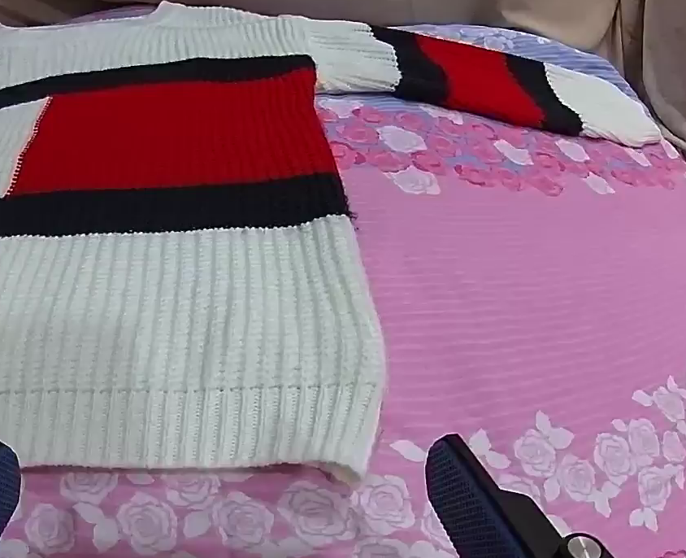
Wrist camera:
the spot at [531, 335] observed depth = 0.280 meters
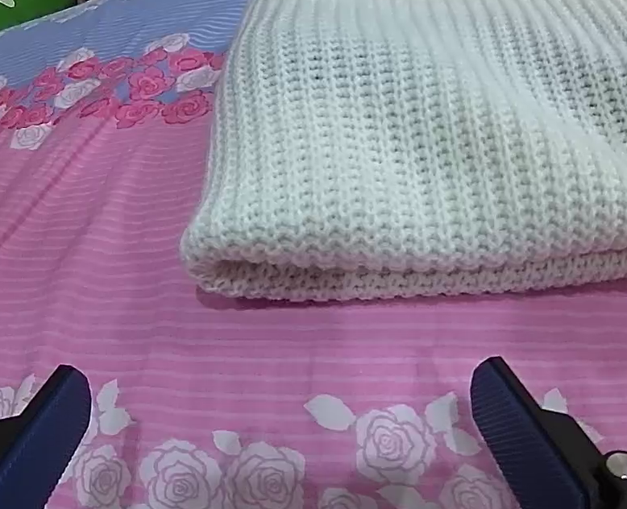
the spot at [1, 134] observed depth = 0.302 meters
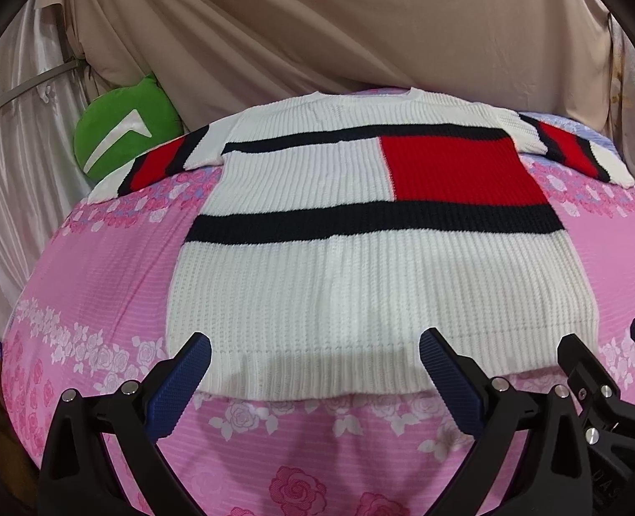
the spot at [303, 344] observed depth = 0.174 meters
